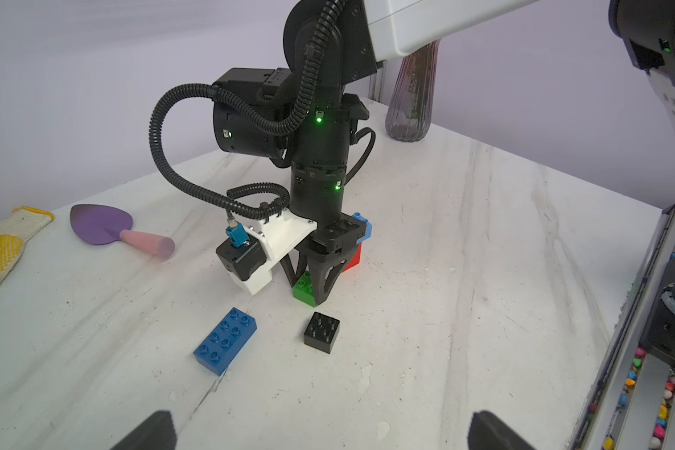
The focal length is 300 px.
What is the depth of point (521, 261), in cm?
44.5
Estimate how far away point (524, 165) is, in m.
0.639
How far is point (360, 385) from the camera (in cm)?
31.5
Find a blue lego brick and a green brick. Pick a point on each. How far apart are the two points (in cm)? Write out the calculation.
Blue lego brick: at (215, 353), depth ≈ 31.6 cm
Green brick: at (302, 290), depth ≈ 37.6 cm
Offset across the image ≈ 10.3 cm
Depth offset = 37.6 − 31.6 = 6.0 cm
Distance = √(offset across the image² + depth offset²) = √(10.3² + 6.0²) = 11.9 cm
